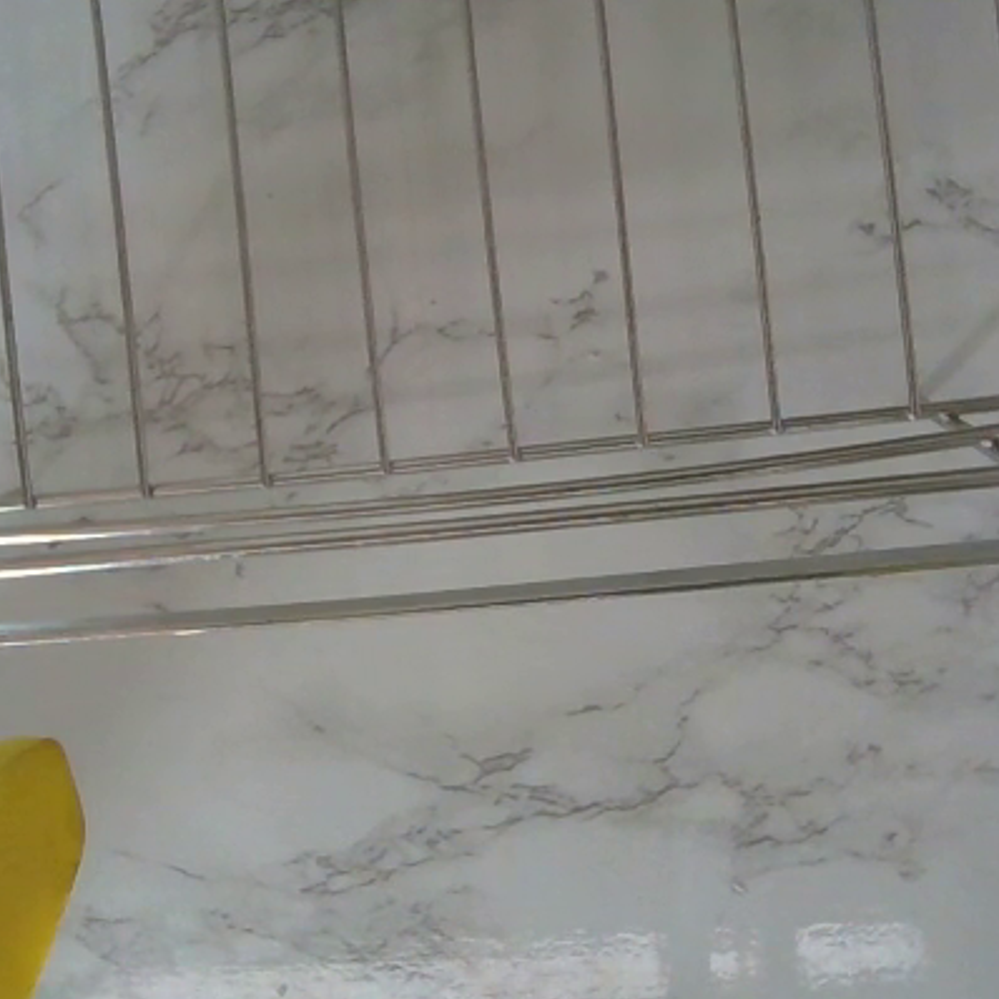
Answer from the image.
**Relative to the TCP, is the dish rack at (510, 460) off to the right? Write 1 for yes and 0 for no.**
0

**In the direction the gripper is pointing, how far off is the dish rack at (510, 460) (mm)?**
153 millimetres.

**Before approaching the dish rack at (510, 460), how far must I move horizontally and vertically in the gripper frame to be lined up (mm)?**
14 millimetres left, then 44 millimetres down.

